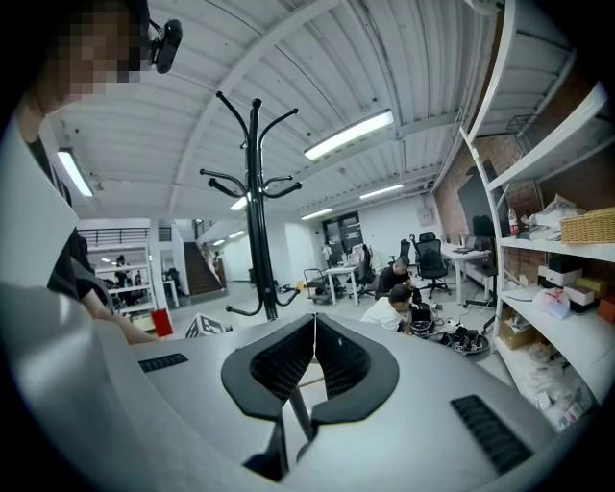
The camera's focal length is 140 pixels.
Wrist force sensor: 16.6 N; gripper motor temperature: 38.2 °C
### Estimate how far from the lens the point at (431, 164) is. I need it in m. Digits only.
2.92

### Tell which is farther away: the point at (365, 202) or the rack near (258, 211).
point at (365, 202)

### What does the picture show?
A gripper's wide-angle view of a workshop-like office with a black coat stand, shelves on the right, and people working near the floor in the background.

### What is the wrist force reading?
16.6 N

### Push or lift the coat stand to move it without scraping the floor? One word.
Lift

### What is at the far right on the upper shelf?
It is a tan woven basket.

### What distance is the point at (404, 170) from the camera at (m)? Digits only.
3.26

